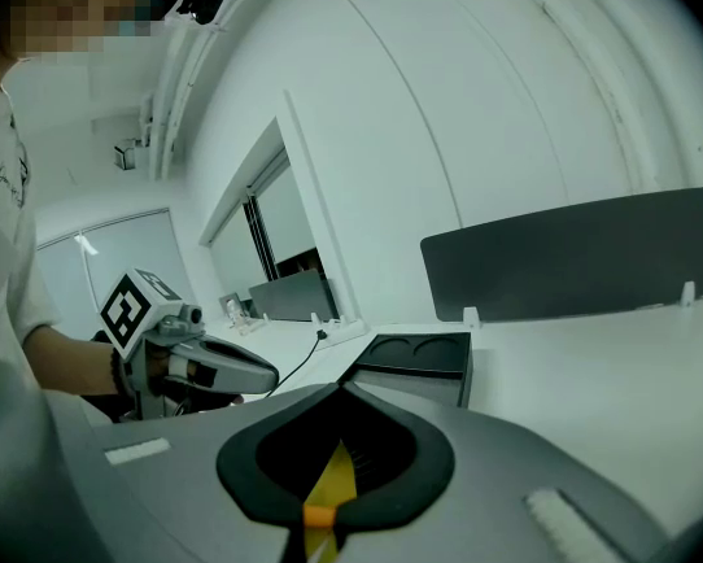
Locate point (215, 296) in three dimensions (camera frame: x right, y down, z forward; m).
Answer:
(-1.742, 0.184, 2.193)

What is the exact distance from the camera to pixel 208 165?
136.8 centimetres

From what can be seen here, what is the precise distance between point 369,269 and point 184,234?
2575 millimetres

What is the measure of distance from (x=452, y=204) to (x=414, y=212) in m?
0.116

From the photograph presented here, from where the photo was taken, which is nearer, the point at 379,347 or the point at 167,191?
the point at 379,347

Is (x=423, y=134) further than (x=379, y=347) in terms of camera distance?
Yes

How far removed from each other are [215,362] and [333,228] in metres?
0.710

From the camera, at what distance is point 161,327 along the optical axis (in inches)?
5.19

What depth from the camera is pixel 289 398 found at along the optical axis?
77 millimetres

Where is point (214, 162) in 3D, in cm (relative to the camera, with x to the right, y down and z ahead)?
(-111.9, -100.0, 127.3)

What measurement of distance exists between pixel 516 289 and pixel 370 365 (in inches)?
14.85

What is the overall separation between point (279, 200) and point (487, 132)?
46.17 inches

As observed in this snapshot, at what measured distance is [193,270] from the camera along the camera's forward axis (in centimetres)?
203.8

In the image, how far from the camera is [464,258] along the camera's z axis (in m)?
0.436

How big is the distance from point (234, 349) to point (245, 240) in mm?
1617

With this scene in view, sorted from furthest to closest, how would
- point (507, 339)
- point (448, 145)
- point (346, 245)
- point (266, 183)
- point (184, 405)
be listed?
point (266, 183) > point (346, 245) > point (448, 145) > point (507, 339) > point (184, 405)

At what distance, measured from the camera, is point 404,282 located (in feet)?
2.221

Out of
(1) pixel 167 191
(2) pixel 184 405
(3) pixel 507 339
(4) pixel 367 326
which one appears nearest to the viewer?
(2) pixel 184 405

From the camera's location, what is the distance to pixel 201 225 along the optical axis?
1.862 metres

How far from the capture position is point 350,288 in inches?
32.35

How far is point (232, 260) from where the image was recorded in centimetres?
182.2

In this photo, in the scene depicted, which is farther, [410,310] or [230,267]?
[230,267]

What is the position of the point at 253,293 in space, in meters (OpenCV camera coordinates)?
(-0.683, 0.084, 1.271)
